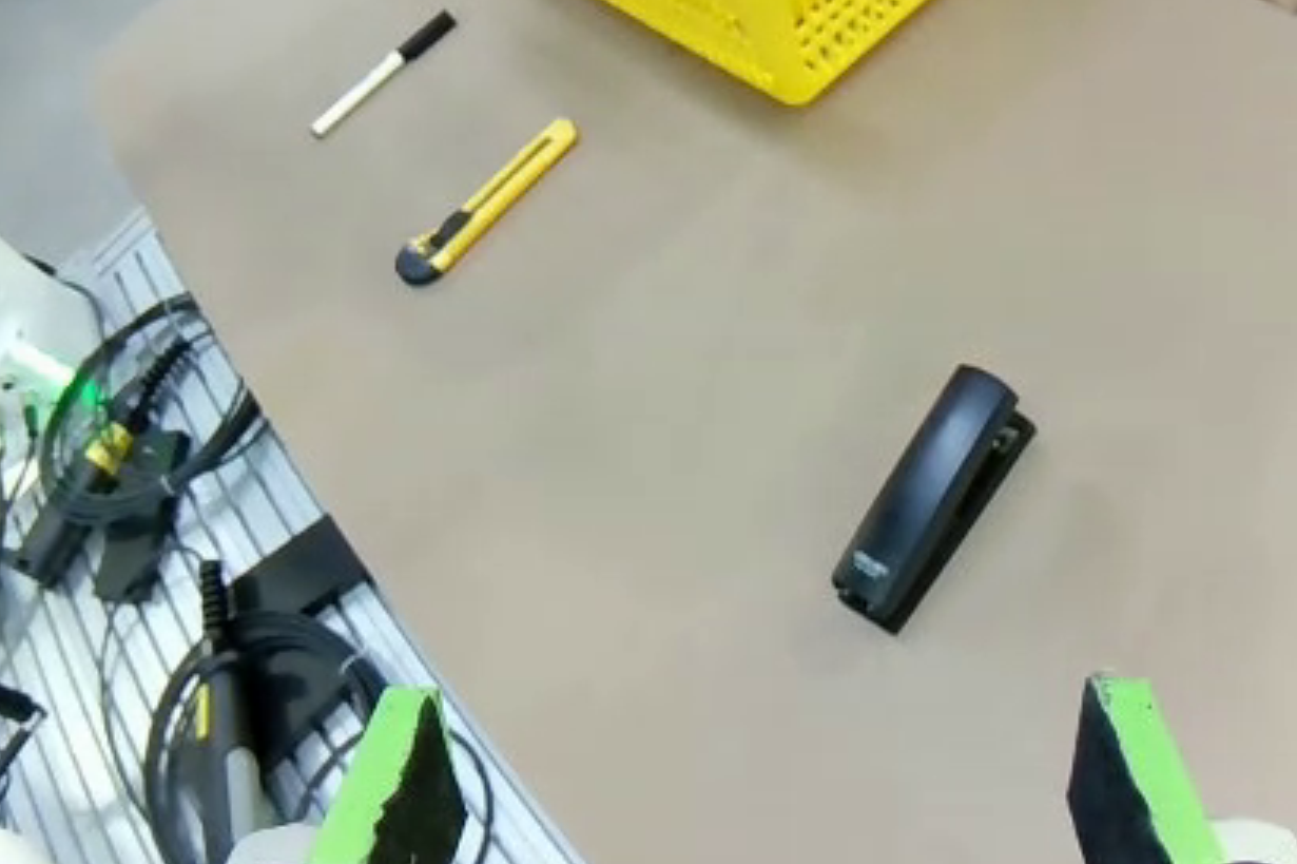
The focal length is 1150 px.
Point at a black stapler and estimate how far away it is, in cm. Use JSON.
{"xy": [975, 435], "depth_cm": 48.3}
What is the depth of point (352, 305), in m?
0.705
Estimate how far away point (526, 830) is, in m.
0.638
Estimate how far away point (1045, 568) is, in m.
0.496
